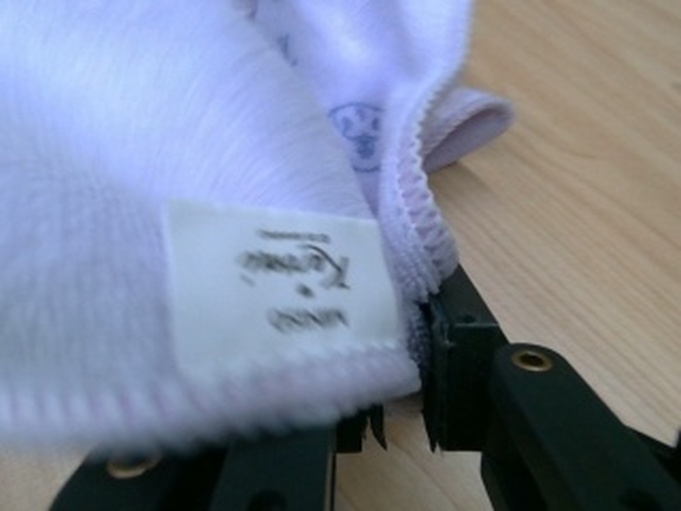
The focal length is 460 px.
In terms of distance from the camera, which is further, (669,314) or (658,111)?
(658,111)

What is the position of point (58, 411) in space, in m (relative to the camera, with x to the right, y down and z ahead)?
(-0.040, 0.022, 0.066)

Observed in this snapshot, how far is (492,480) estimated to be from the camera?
7.3cm

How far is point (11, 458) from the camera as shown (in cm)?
11.8

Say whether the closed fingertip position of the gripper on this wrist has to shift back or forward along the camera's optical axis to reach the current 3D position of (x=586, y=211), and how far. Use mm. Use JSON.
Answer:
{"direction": "forward", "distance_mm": 44}

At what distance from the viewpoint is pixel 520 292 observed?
0.462 ft

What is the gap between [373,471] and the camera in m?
0.12

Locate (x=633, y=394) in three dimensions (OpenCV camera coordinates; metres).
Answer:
(0.081, 0.039, 0.126)

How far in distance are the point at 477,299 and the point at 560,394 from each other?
0.076ft

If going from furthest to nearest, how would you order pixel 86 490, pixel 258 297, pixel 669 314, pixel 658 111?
pixel 658 111
pixel 669 314
pixel 258 297
pixel 86 490

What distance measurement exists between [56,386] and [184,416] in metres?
0.02

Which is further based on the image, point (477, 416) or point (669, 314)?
point (669, 314)

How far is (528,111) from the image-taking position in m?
0.18

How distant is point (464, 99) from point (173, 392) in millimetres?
117

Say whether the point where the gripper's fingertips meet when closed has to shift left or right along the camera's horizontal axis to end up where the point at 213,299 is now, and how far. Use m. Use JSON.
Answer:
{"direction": "left", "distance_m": 0.030}

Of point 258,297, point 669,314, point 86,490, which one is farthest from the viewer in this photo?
point 669,314

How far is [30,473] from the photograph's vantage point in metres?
0.12

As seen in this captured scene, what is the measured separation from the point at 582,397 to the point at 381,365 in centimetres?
2.9

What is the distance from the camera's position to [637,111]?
0.593 ft

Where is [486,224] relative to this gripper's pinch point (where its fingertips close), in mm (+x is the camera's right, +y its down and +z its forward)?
(38, -17, 41)

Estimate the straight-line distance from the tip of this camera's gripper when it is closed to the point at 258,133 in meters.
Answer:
0.05

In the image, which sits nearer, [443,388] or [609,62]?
[443,388]

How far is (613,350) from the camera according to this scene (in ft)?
0.43

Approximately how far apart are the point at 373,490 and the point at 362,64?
13.6 cm

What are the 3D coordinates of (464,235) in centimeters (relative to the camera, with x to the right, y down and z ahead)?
(4.1, -0.7, 15.1)

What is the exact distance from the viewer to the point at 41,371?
71 millimetres

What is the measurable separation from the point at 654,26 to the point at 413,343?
0.22 m
